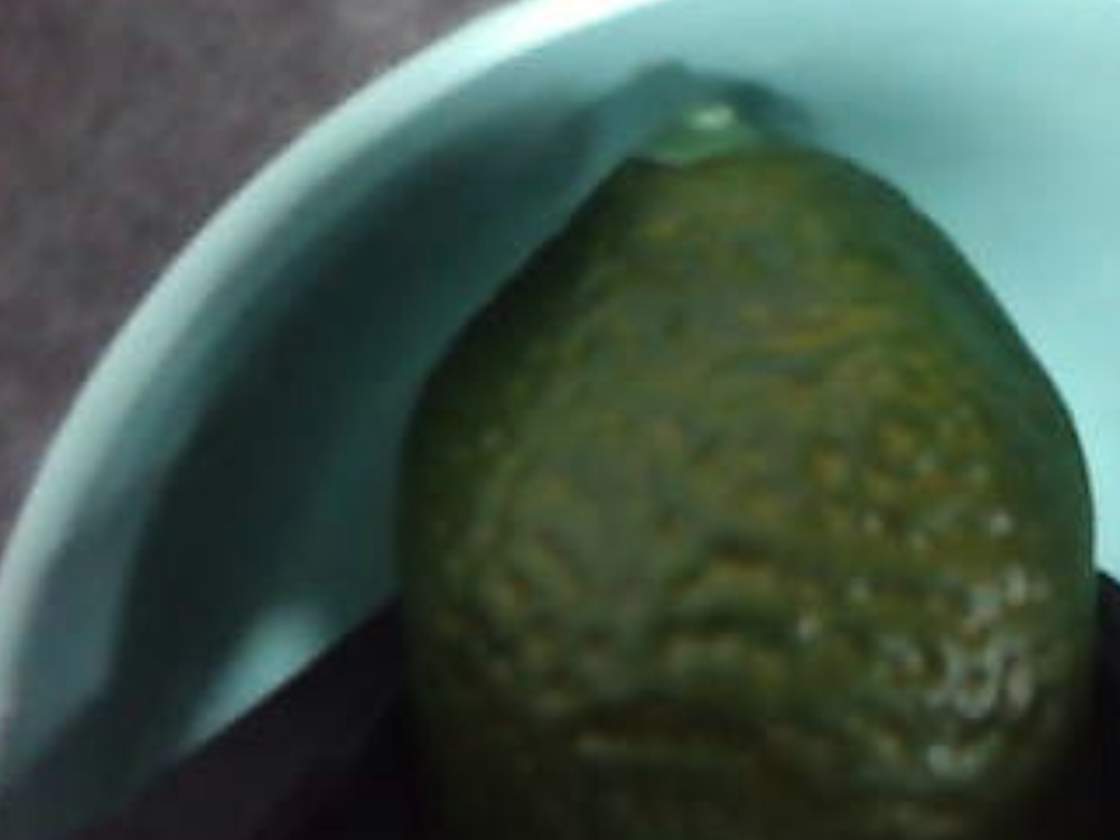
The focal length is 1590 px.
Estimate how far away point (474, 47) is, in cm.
10.3
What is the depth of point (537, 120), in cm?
11.3
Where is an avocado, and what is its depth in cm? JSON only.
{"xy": [750, 558], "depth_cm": 8.7}
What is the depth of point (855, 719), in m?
0.09
